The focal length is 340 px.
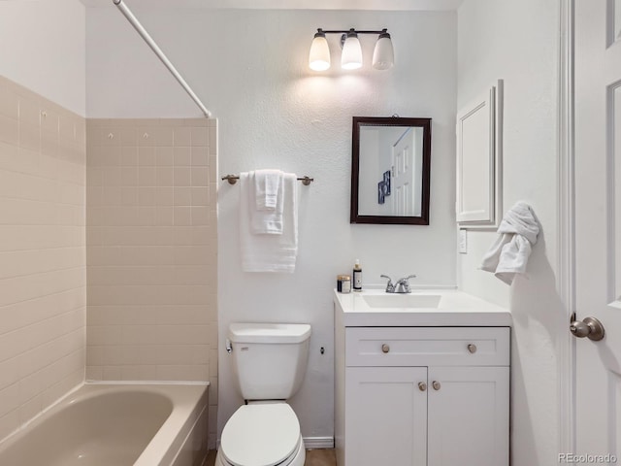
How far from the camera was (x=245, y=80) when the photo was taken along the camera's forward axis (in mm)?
1942

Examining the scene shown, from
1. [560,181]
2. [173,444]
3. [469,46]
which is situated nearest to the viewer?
[560,181]

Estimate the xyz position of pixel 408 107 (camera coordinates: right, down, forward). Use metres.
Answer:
(0.57, -0.72, 1.96)

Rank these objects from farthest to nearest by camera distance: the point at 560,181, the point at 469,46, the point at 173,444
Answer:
the point at 469,46, the point at 173,444, the point at 560,181

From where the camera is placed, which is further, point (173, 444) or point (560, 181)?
point (173, 444)

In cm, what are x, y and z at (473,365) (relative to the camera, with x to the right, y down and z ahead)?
(68, 55, 142)

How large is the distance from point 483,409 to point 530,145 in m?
1.08

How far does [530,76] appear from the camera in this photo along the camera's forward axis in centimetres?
130

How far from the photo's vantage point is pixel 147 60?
1933 mm

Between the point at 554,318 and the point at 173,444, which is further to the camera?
the point at 173,444

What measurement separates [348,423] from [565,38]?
63.6 inches

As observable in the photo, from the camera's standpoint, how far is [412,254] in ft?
6.49

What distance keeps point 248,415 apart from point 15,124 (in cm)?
161

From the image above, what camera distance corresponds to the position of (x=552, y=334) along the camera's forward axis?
1.19 m

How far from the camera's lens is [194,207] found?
1.93 metres

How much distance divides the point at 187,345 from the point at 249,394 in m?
0.47

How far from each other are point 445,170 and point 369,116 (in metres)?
0.54

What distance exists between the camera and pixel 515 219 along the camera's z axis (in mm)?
1271

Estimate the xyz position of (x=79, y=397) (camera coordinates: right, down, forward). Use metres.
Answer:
(-1.20, 0.85, 1.76)

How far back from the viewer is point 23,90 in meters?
1.49

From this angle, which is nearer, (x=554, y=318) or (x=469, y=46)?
(x=554, y=318)

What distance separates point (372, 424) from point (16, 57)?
216 cm

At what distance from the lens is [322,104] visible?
1948 millimetres
